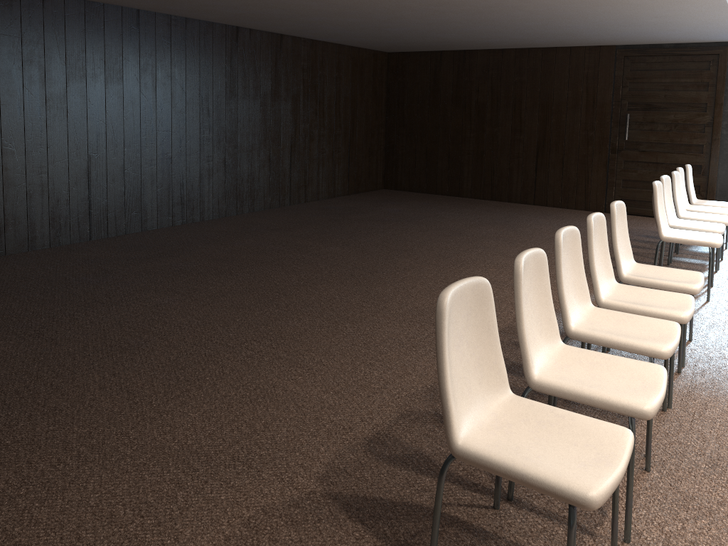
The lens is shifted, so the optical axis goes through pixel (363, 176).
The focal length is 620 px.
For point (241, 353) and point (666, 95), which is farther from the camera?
point (666, 95)

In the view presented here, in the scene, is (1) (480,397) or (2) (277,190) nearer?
(1) (480,397)

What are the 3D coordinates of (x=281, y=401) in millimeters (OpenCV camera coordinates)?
(-406, 1110, 3080)

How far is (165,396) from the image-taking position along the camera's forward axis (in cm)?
310

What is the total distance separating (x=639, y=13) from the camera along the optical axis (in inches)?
244

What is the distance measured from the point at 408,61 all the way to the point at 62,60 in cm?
614

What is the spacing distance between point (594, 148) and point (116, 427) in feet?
26.5

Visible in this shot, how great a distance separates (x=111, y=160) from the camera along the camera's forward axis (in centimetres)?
666

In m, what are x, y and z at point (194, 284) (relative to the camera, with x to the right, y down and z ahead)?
(-1.37, 0.87, 5.05)

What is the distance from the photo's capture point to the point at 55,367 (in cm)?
340

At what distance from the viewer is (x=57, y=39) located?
605 cm

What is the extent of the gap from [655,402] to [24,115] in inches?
227

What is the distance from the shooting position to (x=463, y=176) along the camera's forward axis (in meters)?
10.5

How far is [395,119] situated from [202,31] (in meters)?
4.44

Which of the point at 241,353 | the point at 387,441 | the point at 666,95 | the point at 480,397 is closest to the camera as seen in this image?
the point at 480,397

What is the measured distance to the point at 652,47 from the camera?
28.7ft

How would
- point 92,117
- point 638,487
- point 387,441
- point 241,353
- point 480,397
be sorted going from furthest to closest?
1. point 92,117
2. point 241,353
3. point 387,441
4. point 638,487
5. point 480,397

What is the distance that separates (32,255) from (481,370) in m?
5.11

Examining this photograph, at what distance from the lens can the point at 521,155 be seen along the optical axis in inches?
390

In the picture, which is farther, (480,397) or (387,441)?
(387,441)

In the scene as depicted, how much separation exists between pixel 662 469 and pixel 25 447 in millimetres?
2652

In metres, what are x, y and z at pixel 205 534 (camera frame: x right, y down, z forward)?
(-0.54, 1.21, 2.11)

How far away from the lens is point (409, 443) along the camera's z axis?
2724 mm
